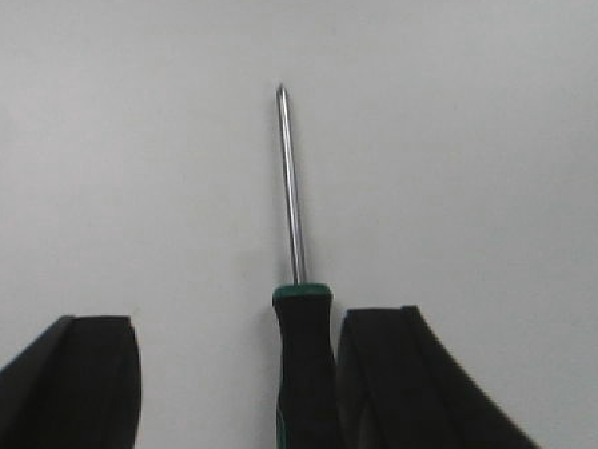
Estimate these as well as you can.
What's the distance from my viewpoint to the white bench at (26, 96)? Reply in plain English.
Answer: Estimated at 12.5 inches.
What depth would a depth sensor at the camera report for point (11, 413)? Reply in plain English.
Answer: 3.0 inches, roughly.
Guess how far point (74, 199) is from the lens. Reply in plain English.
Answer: 12.1 inches from the camera.
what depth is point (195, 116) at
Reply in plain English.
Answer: It's roughly 12.5 inches from the lens.
